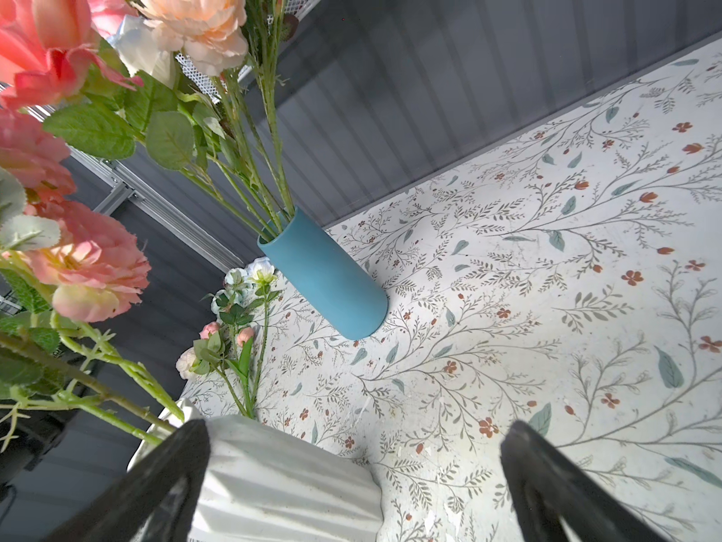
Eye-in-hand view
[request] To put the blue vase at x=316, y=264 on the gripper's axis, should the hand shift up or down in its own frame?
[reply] down
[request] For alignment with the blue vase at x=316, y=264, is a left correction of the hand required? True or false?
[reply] true
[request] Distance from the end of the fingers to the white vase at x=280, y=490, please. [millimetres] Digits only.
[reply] 198
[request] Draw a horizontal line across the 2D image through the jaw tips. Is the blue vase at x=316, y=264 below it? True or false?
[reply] false
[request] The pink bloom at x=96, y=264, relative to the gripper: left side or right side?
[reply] left
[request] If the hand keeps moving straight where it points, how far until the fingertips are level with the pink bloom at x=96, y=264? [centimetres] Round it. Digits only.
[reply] 9
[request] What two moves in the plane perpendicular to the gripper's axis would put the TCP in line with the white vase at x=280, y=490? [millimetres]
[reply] 59 to the left, 172 down
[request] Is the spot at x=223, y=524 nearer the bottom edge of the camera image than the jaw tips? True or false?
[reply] true
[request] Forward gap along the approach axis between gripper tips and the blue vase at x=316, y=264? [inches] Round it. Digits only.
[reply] 12
